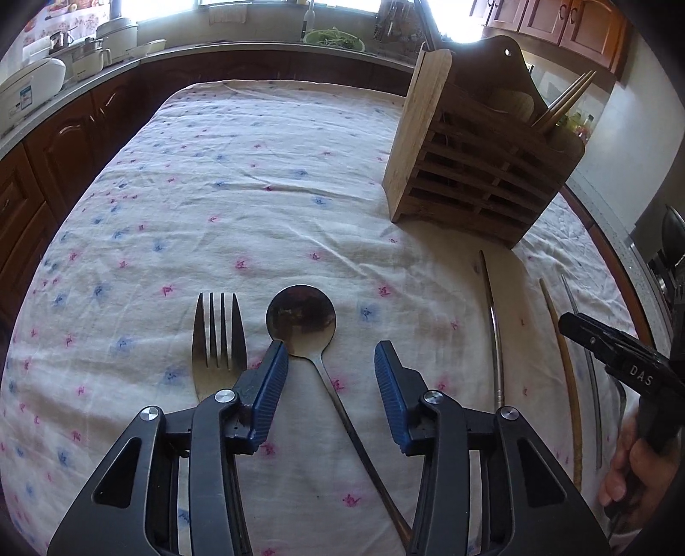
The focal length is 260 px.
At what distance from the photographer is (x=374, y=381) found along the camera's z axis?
4.89 inches

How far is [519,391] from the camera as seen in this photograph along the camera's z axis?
131mm

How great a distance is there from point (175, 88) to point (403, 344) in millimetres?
1329

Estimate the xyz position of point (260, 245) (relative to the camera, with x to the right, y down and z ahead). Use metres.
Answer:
(-0.043, -0.022, 0.161)

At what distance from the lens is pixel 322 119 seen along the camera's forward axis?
0.304 meters

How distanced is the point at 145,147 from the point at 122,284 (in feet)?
0.649

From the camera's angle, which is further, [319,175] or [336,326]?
[319,175]

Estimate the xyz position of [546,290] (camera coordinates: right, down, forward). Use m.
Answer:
(0.215, 0.009, 0.195)

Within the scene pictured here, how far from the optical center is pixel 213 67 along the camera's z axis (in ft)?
2.502

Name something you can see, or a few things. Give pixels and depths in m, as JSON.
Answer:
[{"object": "clothed table", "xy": [257, 193], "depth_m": 0.190}, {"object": "spoon", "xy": [300, 319], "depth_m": 0.134}, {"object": "fork", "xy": [218, 376], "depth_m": 0.111}]

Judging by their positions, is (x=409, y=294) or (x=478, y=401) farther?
(x=409, y=294)

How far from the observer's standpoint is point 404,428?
0.228 feet

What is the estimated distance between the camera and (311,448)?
10.0 cm

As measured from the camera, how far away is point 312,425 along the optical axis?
107mm

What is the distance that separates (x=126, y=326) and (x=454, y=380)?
18.7cm

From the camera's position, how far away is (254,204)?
0.597 ft

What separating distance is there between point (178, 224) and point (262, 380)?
131mm

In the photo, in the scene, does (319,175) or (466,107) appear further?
(319,175)
